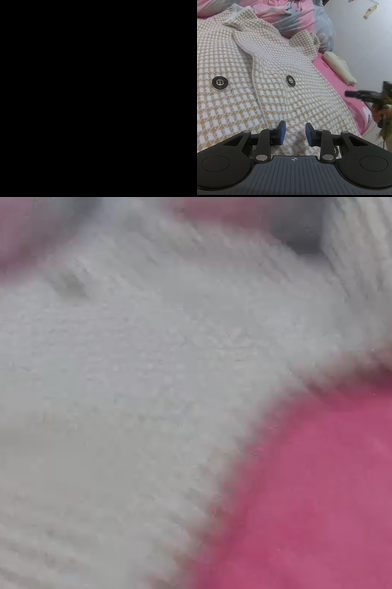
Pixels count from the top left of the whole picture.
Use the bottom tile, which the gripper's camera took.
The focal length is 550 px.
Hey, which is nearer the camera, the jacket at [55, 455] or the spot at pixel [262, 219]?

the jacket at [55, 455]

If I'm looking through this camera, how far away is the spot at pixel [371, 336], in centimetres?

33.7 centimetres

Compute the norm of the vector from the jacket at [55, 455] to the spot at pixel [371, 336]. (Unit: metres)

0.203 metres

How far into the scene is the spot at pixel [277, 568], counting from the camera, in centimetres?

21.6 centimetres

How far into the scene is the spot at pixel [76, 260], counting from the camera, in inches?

24.9 inches

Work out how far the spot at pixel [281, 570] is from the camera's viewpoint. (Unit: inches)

8.5 inches

